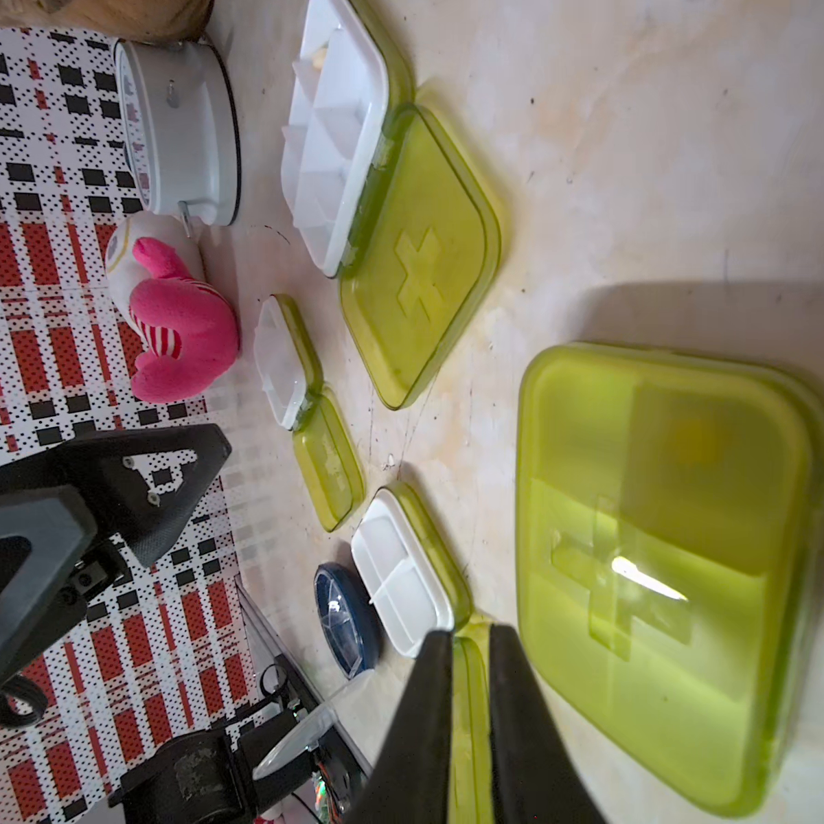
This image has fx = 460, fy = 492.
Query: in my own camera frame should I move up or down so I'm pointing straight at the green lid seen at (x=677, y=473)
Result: up
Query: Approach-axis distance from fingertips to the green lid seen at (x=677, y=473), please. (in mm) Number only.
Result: 17
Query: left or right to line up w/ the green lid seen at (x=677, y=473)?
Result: right
